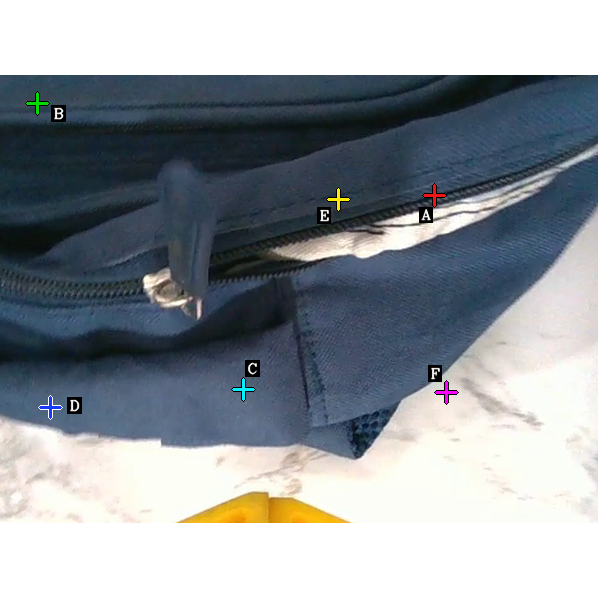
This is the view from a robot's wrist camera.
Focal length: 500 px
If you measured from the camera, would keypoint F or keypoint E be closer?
I'd say keypoint E.
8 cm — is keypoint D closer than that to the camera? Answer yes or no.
no
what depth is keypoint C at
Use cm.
Estimated at 14.6 cm.
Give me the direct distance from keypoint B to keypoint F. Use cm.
About 18.0 cm.
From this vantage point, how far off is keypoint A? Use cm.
I'd estimate 12.8 cm.
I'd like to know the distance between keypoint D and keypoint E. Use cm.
The distance is about 11.0 cm.
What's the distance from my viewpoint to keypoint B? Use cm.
About 17.6 cm.
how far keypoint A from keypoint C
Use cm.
About 7.4 cm, straight-line.
